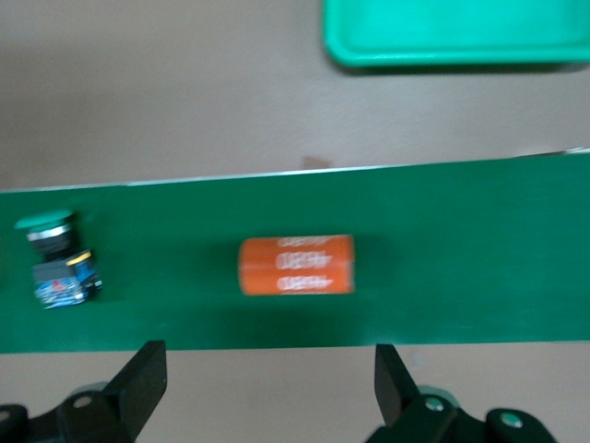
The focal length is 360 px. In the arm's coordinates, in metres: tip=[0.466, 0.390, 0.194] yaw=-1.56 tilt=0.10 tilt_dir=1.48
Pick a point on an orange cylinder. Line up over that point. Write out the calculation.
Orange cylinder: pixel (275, 265)
Where the gripper would land: (294, 291)
Gap right in the image ≈ -0.013 m
Gap up in the image ≈ 0.020 m
Image right, in the arm's axes = (cos(yaw), sin(yaw)) = (cos(-1.56), sin(-1.56)) = (0.011, -1.000)
Image up, in the arm's axes = (-sin(yaw), cos(yaw)) = (1.000, 0.011)
Move = gap right × image right + gap up × image up = -0.013 × (0.011, -1.000) + 0.020 × (1.000, 0.011) = (0.020, 0.013) m
Goal = tip + move = (0.466, 0.390) + (0.020, 0.013) = (0.486, 0.403) m
Distance to move = √(0.020² + 0.013²) = 0.024 m
Lined up before moving (within 0.02 m)? 0.024 ≥ 0.02, so no
